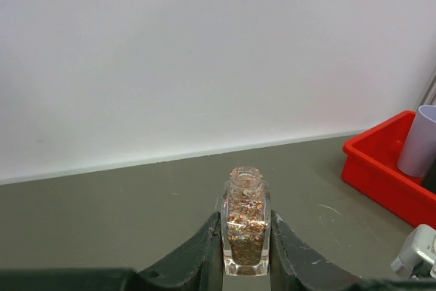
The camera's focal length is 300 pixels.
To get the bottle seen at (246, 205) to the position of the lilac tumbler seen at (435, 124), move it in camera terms 344 mm right, 112 mm up and 403 mm forward.
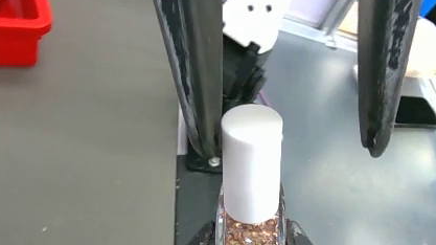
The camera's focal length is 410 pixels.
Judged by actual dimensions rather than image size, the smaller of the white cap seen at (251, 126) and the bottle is the white cap.
